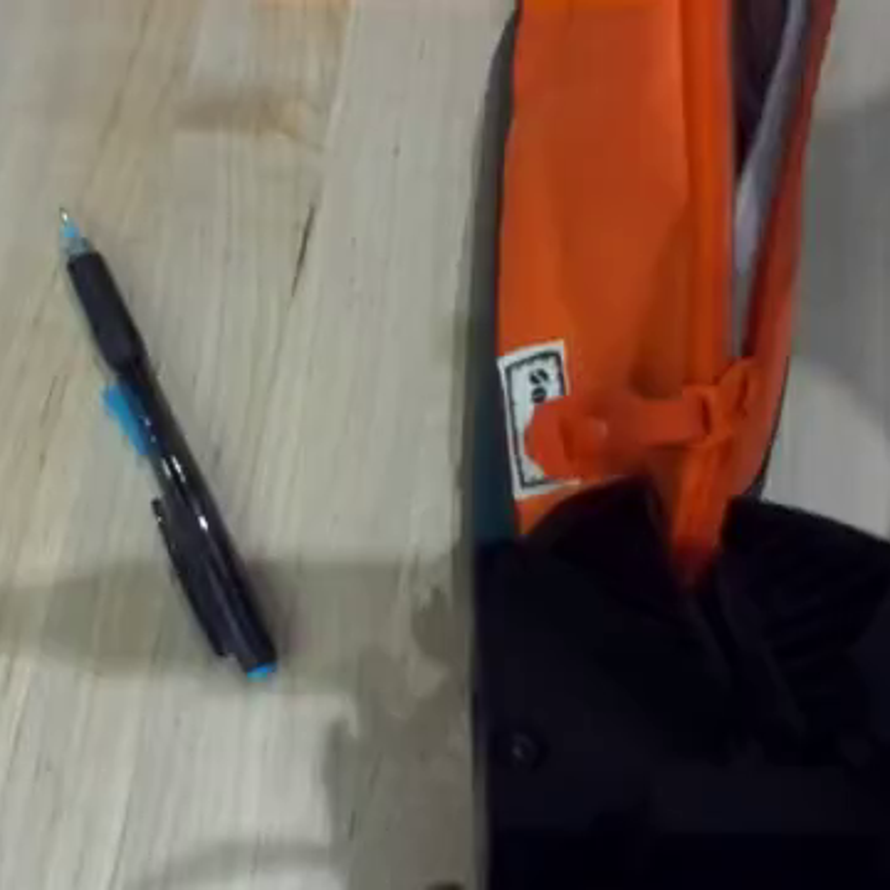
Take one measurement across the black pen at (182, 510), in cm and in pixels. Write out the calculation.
Actual span: about 14.5 cm
Edge pixels: (59, 222), (255, 679)
Apparent span = sqrt((255 - 59)^2 + (679 - 222)^2) = 497 px
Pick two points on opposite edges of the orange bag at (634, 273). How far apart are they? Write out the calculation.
Actual span: about 6.8 cm
Edge pixels: (501, 257), (791, 293)
Apparent span = sqrt((791 - 501)^2 + (293 - 257)^2) = 292 px
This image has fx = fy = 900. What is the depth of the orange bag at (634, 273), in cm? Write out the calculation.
Depth = focal length * actual span / apparent span = 900 * 6.8 / 292 = 21.0 cm
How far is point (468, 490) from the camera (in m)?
0.261
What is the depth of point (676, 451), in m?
0.180
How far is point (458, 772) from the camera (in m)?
0.242
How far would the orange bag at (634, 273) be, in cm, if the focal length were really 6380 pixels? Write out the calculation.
Depth = focal length * actual span / apparent span = 6380 * 6.8 / 292 = 148.6 cm
